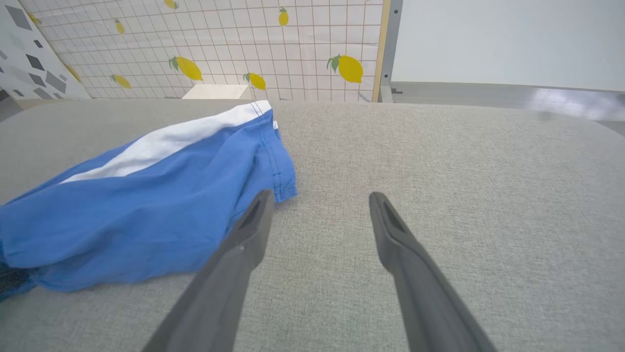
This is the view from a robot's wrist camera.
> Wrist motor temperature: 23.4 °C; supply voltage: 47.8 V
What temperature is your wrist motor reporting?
My wrist motor is reporting 23.4 °C.
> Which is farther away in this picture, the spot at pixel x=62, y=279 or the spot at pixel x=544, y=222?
the spot at pixel x=544, y=222
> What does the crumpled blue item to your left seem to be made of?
It seems to be made of soft woven fabric.
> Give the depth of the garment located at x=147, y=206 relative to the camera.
about 17.2 cm
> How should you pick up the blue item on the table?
Pinch a raised fold and lift gently.
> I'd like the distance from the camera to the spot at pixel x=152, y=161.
about 23.6 cm
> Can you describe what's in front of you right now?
A crumpled piece of fabric is lying on the left side of a plain, pale surface, and my two gripper fingers are open above that surface. Behind it is a panel with a grid pattern and yellow lemons, next to a plain white panel.
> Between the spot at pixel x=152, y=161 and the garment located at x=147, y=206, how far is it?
about 8.3 cm
